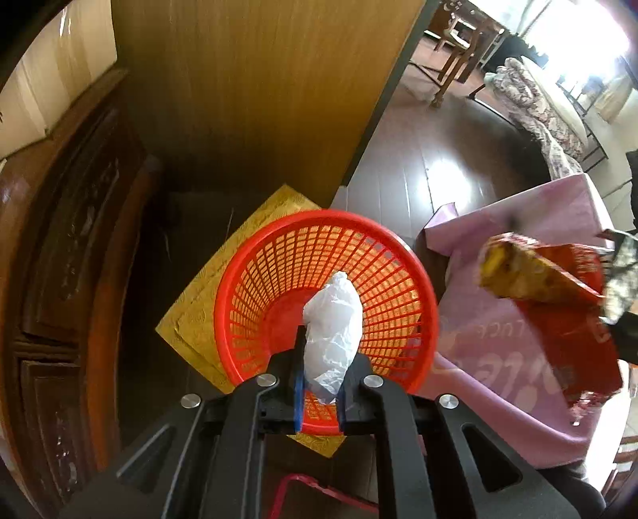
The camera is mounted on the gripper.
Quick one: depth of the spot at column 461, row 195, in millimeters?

It's roughly 794mm from the lens.

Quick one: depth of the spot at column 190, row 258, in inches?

Depth: 21.0in.

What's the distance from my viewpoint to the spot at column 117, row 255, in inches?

Its depth is about 11.8in.

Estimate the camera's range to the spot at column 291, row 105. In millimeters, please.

Close to 343mm.

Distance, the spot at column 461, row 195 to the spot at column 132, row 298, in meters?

Around 1.109m.

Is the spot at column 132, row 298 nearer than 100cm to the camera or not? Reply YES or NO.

YES

